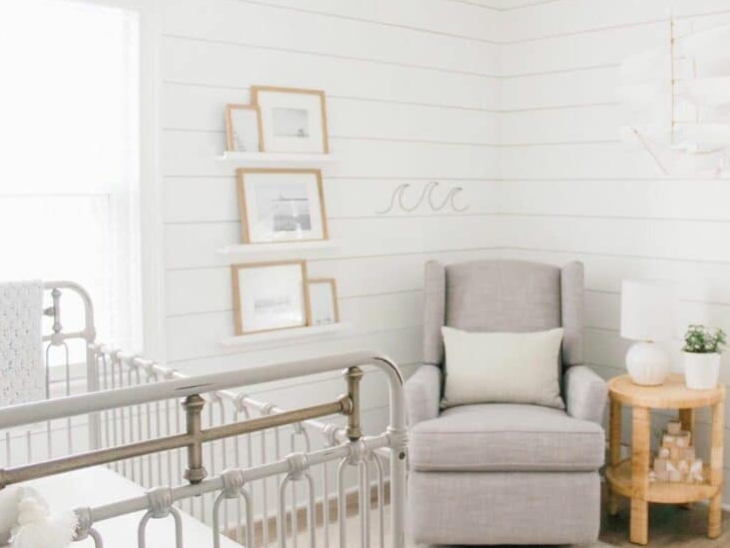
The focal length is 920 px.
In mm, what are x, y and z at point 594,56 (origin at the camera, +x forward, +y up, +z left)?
(3929, 925, -976)

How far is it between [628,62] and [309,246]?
1387mm

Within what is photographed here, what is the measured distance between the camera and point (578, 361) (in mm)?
3637

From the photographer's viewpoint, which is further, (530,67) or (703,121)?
(530,67)

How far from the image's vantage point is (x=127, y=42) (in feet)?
10.2

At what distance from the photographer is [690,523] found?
356cm

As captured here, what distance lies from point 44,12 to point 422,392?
1.77 metres

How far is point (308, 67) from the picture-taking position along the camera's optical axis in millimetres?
3570

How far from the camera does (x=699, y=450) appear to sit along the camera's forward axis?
145 inches

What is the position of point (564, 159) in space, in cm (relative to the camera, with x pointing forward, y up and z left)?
(408, 50, -88)

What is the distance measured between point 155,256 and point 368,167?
1038 mm

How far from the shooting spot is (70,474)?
2490mm

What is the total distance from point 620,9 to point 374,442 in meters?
2.62

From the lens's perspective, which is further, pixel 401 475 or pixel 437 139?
pixel 437 139

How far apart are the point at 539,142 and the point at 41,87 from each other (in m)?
2.21

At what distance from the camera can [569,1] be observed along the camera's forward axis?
4021 mm

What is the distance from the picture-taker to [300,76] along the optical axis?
11.6ft

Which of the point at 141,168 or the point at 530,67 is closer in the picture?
the point at 141,168

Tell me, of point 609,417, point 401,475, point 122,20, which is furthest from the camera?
point 609,417

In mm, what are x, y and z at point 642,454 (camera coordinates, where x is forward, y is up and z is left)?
(3325, -648, -998)

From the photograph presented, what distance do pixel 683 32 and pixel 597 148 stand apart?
1.94ft

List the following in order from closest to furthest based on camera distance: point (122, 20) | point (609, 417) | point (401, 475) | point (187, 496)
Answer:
point (187, 496) < point (401, 475) < point (122, 20) < point (609, 417)

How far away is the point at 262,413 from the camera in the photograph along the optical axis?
2.04 m
